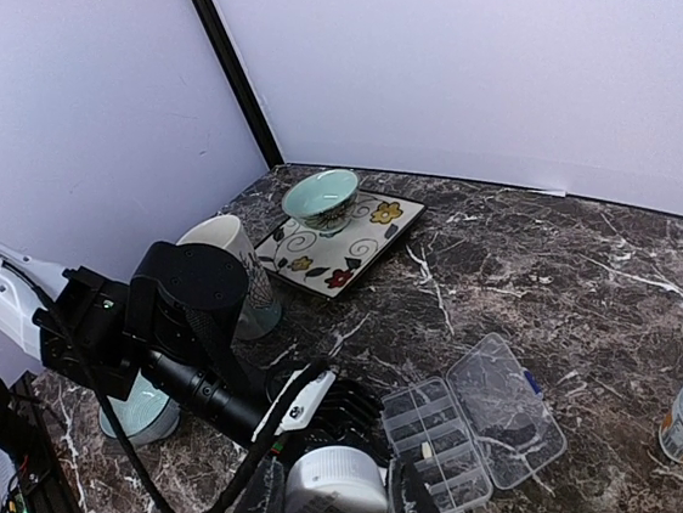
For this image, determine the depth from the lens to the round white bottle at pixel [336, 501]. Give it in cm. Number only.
7.9

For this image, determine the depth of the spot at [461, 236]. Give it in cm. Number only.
53.7

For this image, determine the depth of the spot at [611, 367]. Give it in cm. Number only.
32.1

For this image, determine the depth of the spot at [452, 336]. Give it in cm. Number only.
41.8

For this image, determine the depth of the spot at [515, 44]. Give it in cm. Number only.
46.5

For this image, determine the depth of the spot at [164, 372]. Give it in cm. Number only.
26.6

